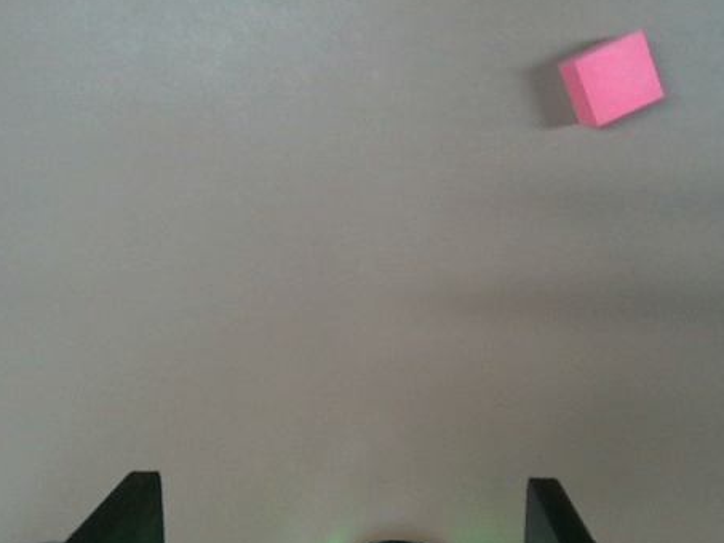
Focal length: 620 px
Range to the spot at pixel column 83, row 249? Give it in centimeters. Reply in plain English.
The spot at pixel column 83, row 249 is at a depth of 65.7 centimeters.
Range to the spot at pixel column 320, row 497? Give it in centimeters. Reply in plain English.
The spot at pixel column 320, row 497 is at a depth of 71.7 centimeters.
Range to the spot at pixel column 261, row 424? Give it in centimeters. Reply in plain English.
The spot at pixel column 261, row 424 is at a depth of 69.6 centimeters.
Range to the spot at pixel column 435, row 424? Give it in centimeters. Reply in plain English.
The spot at pixel column 435, row 424 is at a depth of 67.9 centimeters.
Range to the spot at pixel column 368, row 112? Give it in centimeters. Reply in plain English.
The spot at pixel column 368, row 112 is at a depth of 59.5 centimeters.
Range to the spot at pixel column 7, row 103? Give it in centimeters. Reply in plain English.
The spot at pixel column 7, row 103 is at a depth of 62.1 centimeters.
